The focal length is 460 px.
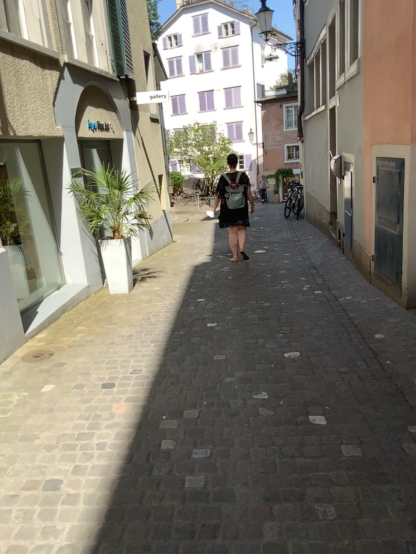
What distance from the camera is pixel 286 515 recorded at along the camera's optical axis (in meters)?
1.92

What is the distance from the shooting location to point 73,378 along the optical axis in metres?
3.31

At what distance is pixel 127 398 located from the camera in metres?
2.98

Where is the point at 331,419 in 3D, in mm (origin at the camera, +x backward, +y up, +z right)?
(-2596, -815, 691)

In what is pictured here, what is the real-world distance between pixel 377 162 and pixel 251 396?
9.48ft

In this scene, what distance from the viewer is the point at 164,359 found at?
358cm

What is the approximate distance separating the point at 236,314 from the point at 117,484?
2644mm

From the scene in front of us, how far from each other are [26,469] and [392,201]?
11.9 ft

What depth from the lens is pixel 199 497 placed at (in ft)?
6.73

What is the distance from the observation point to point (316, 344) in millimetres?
3707

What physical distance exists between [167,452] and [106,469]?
314mm

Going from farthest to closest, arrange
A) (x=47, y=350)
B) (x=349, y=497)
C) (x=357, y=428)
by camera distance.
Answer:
(x=47, y=350) > (x=357, y=428) > (x=349, y=497)

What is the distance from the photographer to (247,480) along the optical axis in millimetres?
2145

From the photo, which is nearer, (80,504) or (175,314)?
(80,504)

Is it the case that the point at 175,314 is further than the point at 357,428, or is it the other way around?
the point at 175,314

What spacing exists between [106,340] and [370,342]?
2227 millimetres

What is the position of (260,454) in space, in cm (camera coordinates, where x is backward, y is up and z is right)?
(-233, -91, 26)

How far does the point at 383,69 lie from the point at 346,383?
2.81 m

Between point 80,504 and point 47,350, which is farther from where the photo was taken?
point 47,350

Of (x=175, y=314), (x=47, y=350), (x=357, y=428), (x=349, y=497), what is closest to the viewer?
(x=349, y=497)

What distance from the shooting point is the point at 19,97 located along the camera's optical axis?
4.38 metres

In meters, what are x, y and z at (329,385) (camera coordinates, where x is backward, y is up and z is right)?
(-3.00, -0.71, 0.78)

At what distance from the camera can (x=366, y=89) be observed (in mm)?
4375
